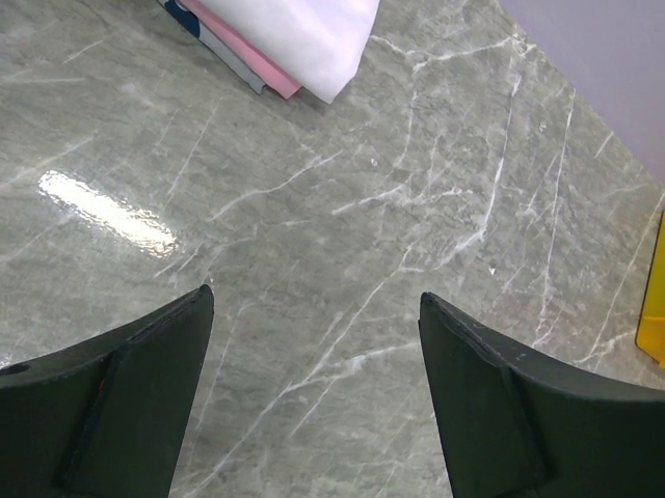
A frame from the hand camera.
the white t-shirt at (312, 31) offset left or right of the jaws (centimetres; use signs: + is right): -1
the white t-shirt at (312, 31) depth along approach from the jaw tips (centimetres): 20
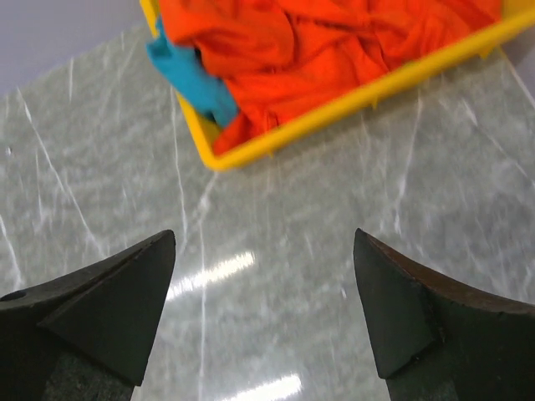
the yellow tray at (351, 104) offset left or right of the jaws (centimetres; use signs: + is right): +8
the orange-red t-shirt at (318, 43) depth along approach from the jaw tips (centimetres): 27
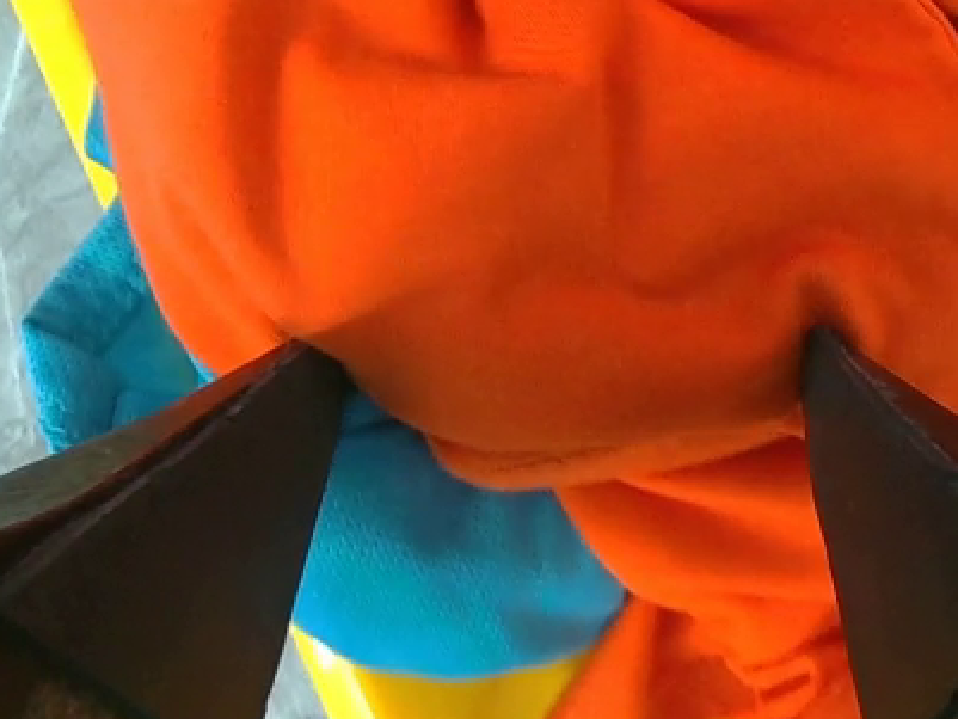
the teal t-shirt at (438, 555) offset left or right of the jaws (centimetres; count right as positive): -2
